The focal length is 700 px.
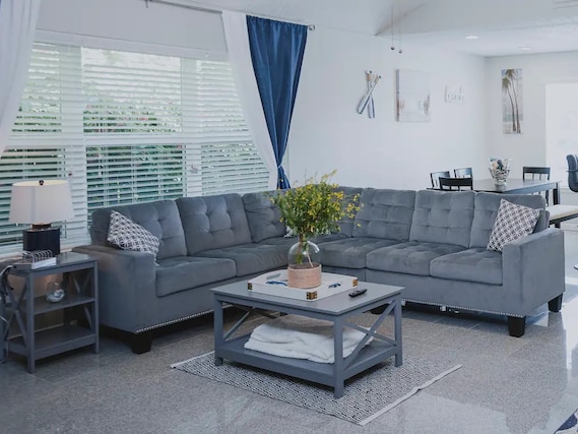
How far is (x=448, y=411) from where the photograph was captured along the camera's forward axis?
3486 millimetres

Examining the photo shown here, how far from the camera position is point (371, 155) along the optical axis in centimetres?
822

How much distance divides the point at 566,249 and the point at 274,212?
3.71 meters

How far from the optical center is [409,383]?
153 inches

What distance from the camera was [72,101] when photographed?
208 inches

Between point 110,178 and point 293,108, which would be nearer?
point 110,178

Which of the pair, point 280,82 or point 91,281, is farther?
point 280,82

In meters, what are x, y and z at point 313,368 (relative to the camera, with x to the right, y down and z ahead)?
(0.13, 0.83, 3.83)

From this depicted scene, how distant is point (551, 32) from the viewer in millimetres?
7999

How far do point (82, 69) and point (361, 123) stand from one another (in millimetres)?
3616

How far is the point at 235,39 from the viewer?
6481mm

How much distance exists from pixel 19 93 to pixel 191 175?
1.90m

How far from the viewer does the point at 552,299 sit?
513 centimetres

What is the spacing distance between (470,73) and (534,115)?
1126mm

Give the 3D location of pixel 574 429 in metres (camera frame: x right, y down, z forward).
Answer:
(1.32, 0.99, 3.22)

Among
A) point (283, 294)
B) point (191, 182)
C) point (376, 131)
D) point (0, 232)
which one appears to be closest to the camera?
point (283, 294)

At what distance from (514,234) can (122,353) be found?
2.89m

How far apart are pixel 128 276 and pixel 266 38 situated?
3148 millimetres

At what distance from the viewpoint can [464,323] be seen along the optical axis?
514cm

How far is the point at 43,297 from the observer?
4787 mm

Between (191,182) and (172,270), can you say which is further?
(191,182)

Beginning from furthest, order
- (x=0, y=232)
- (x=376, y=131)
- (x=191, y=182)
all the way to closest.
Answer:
(x=376, y=131) > (x=191, y=182) > (x=0, y=232)

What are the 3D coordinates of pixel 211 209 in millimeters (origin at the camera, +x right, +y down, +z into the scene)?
(-645, -59, 5826)
